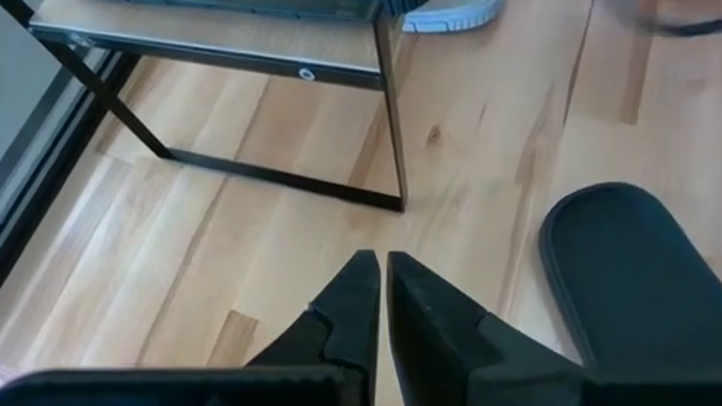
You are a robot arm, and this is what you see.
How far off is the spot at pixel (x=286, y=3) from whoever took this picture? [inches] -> About 7 inches
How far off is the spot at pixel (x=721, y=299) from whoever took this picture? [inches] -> About 10 inches
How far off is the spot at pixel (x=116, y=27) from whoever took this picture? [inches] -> About 9 inches
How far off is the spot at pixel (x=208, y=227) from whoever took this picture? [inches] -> About 14 inches
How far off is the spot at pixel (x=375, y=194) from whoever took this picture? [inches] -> About 13 inches
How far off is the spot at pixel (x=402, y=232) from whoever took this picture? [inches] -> About 13 inches
